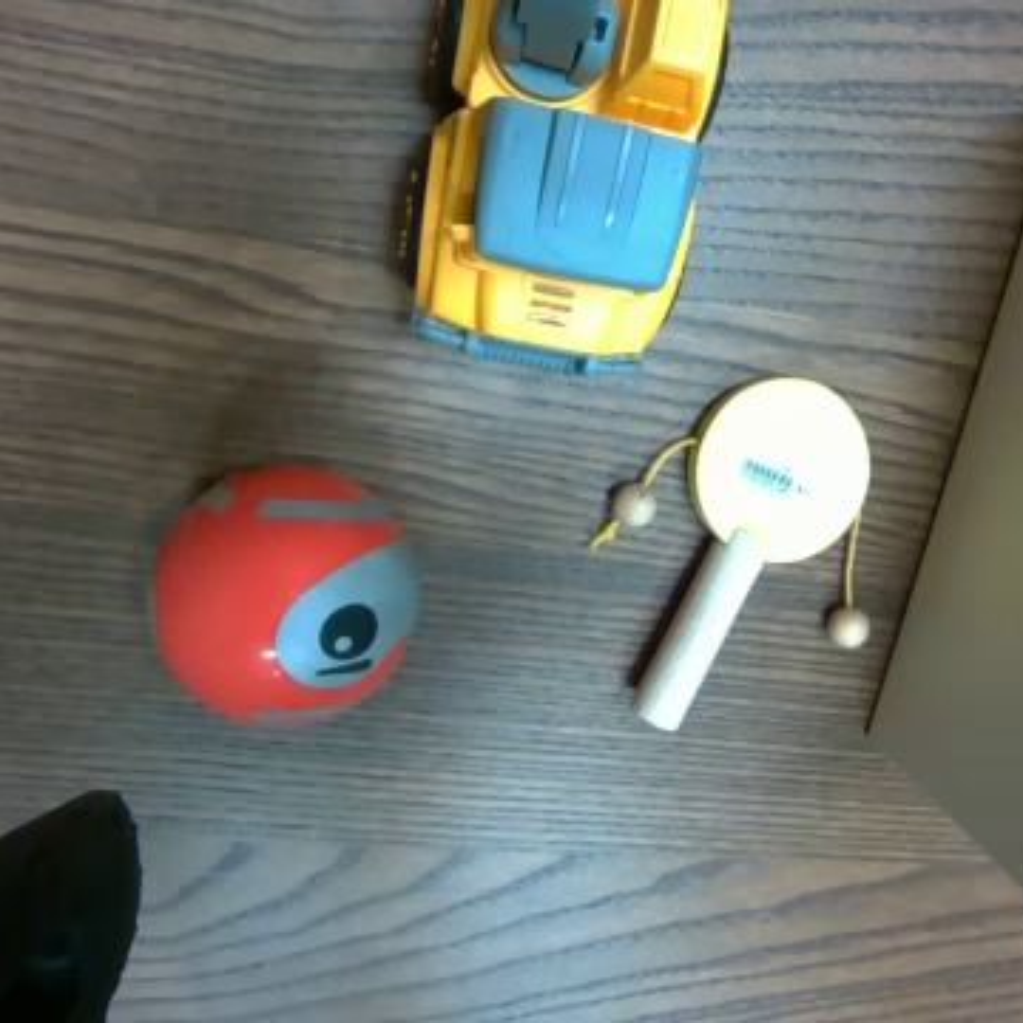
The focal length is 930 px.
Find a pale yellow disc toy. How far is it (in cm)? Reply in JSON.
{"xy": [780, 464], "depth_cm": 24.8}
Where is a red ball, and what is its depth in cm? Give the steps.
Pixel: (288, 578)
Edge pixels: (154, 595), (416, 595)
Apparent size = 416 − 154 = 262 px
Physical size ≈ 5.3 cm
Distance from the camera = focal length × physical size / apparent size = 930 × 5.3 / 262 = 18.8 cm
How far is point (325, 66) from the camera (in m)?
0.215
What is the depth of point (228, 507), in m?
0.193
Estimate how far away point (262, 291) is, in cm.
22.3
